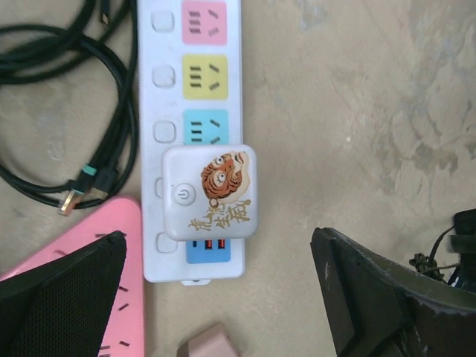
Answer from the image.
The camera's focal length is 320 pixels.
**Question:** To get the white cube socket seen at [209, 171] to the white power strip, which way does it have to go in the frame: down or up?
**Answer:** up

**Question:** From the white cube socket, is the gripper toward the left or right edge of the image?
**Answer:** right

**Question:** right or left: gripper position relative to the white power strip in the photo?
**Answer:** right

